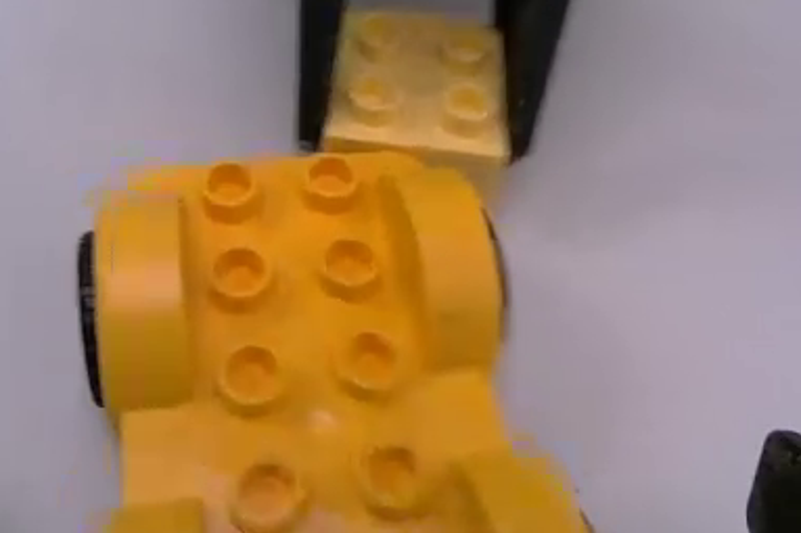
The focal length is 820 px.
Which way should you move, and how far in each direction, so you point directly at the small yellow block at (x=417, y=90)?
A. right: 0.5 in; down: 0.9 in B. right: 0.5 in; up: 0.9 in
B

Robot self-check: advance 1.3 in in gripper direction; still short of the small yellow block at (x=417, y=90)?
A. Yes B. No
A

